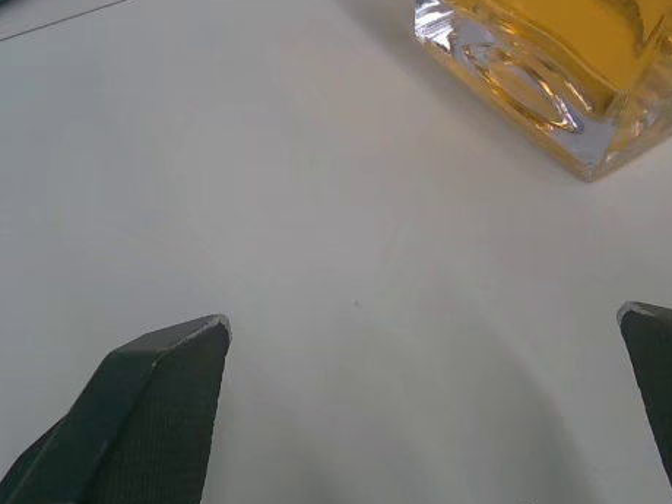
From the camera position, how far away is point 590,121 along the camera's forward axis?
0.518 feet

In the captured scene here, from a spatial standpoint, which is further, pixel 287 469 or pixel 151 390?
pixel 287 469

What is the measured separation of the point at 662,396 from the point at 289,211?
108mm

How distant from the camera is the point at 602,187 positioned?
163mm

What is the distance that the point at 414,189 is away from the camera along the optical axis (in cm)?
16.8

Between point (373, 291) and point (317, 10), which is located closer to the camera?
point (373, 291)

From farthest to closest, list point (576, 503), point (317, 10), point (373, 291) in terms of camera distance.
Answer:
point (317, 10)
point (373, 291)
point (576, 503)

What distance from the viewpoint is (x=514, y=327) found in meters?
0.137

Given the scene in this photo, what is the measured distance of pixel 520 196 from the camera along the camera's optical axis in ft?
0.536

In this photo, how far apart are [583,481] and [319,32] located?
17.2cm

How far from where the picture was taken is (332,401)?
0.129m

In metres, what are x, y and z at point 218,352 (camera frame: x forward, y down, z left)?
(0.096, 0.017, 0.019)

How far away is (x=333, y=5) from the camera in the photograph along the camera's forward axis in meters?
0.225

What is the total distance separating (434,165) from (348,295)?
0.171 ft

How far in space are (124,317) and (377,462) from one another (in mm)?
72

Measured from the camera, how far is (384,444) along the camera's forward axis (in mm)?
122

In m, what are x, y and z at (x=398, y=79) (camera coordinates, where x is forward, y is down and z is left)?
(0.197, -0.058, -0.021)

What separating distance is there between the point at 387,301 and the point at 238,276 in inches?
1.55

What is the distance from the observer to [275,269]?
15.3cm

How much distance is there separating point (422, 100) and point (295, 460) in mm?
122

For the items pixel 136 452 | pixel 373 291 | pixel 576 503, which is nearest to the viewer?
pixel 136 452

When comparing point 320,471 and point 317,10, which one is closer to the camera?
point 320,471

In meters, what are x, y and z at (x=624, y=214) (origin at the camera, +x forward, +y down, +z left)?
(0.157, -0.011, -0.080)
